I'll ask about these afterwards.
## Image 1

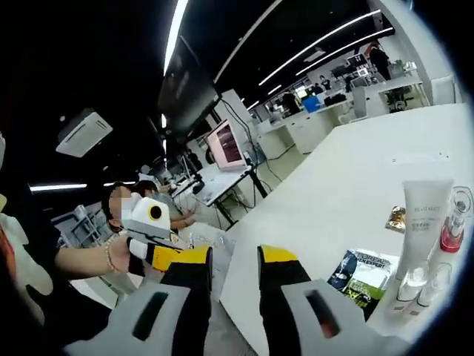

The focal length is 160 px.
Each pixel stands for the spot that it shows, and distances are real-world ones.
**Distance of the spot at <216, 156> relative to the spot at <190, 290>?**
In the real scene, the spot at <190, 290> and the spot at <216, 156> are separated by 91.8 cm, point to point.

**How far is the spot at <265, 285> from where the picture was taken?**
Along the camera's viewing axis, the spot at <265, 285> is 6.5 cm out.

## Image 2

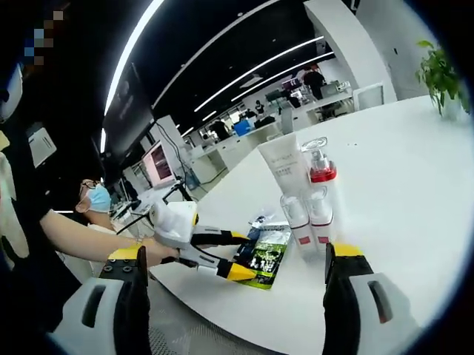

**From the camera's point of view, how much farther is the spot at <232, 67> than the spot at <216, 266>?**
How much farther the spot at <232, 67> is than the spot at <216, 266> from the camera: 340.2 cm.

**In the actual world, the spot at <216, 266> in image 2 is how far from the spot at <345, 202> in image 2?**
The spot at <216, 266> in image 2 and the spot at <345, 202> in image 2 sit about 28.3 cm from each other.

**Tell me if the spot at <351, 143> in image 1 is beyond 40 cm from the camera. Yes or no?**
yes

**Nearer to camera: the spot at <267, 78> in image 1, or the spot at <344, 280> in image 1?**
Of the spot at <267, 78> in image 1 and the spot at <344, 280> in image 1, the one in front from the camera's view is the spot at <344, 280> in image 1.

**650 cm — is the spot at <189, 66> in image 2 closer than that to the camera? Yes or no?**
yes

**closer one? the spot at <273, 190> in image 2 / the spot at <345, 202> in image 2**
Of the spot at <273, 190> in image 2 and the spot at <345, 202> in image 2, the lower depth value goes to the spot at <345, 202> in image 2.

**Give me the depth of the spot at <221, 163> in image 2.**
From the lens, the spot at <221, 163> in image 2 is about 418.3 cm away.

